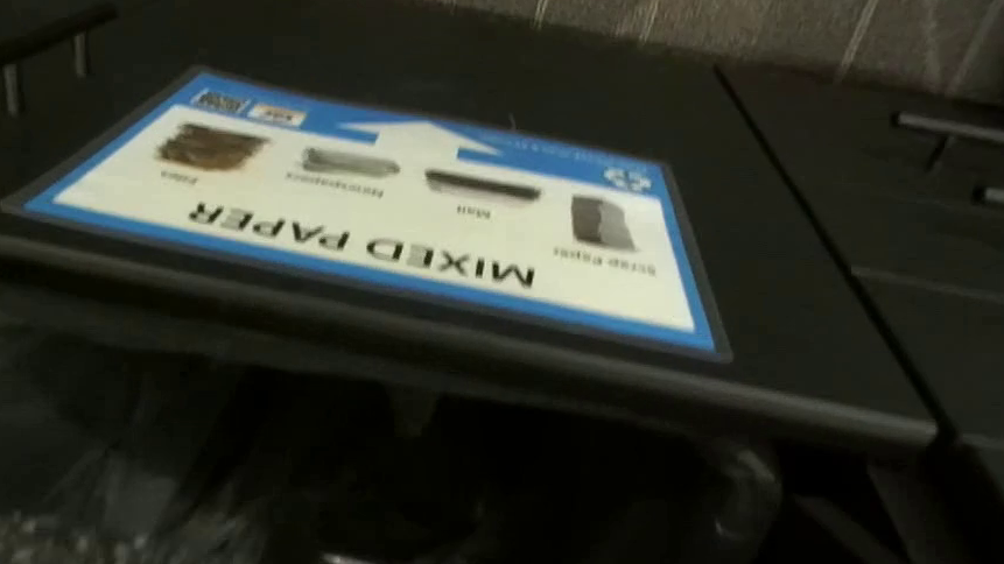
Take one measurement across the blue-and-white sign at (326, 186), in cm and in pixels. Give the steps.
Real span ~ 28.9 cm
Endpoints: (99, 141), (695, 260)
Span in the image = sqrt((695 - 99)**2 + (260 - 141)**2) = 608 px
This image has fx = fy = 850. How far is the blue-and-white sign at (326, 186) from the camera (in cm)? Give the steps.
Distance = focal length * real span / span in the image = 850 * 28.9 / 608 = 40.4 cm
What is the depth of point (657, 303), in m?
0.357
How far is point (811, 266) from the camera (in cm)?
41.7
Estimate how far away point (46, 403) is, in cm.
47.1
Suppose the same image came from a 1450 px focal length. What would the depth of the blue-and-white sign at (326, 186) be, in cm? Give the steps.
Distance = focal length * real span / span in the image = 1450 * 28.9 / 608 = 68.9 cm
